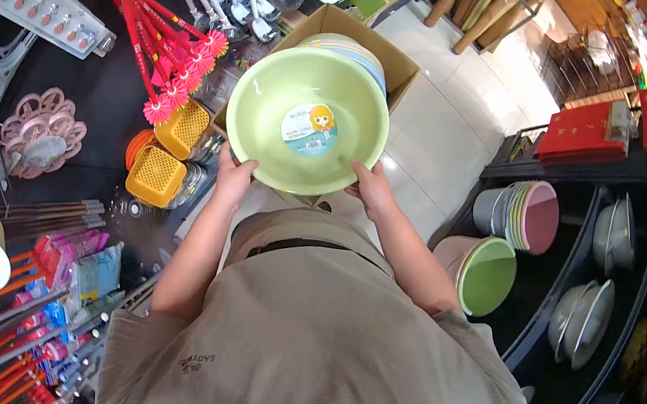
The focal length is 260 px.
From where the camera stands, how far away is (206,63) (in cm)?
67.5

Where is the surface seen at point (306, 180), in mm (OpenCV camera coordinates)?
(-38, -49, 602)

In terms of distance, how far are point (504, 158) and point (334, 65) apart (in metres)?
1.67

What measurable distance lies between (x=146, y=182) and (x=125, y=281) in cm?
62.8

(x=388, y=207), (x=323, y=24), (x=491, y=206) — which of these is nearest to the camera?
(x=388, y=207)

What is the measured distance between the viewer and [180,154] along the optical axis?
1009mm

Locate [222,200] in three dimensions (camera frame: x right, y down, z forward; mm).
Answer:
(-170, -2, 419)

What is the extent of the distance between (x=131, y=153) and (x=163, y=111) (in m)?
0.53

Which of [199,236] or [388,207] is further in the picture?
[388,207]

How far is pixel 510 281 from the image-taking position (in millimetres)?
1069

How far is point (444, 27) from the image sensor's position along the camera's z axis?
157.9 cm

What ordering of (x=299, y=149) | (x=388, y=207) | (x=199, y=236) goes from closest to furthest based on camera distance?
(x=199, y=236)
(x=388, y=207)
(x=299, y=149)

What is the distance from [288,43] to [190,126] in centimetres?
58.0

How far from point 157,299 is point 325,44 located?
0.72 m

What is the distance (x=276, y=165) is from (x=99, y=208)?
82.0 centimetres

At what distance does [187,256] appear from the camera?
1.170ft

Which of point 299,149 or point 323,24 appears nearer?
point 299,149

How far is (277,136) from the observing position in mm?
617

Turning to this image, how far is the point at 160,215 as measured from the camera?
111.5cm

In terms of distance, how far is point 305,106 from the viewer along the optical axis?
2.066ft

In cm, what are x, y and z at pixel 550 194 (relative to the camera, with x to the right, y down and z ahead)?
(113.1, -4.0, 92.3)

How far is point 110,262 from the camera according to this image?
32.35 inches

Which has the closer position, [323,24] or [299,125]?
[299,125]
